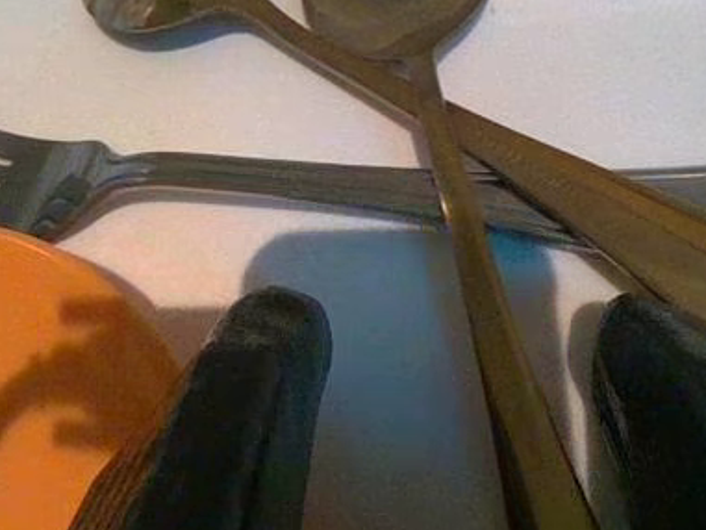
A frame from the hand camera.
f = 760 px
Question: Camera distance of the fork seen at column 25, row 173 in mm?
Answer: 152 mm.

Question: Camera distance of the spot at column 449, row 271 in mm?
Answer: 118 mm.

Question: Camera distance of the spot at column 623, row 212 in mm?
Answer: 112 mm.

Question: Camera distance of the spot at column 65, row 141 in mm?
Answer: 153 mm.

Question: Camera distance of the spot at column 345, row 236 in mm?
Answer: 128 mm.

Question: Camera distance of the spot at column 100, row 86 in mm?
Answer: 161 mm.

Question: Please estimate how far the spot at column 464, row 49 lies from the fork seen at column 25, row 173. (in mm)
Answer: 89 mm.

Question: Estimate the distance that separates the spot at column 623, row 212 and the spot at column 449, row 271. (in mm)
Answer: 28 mm.

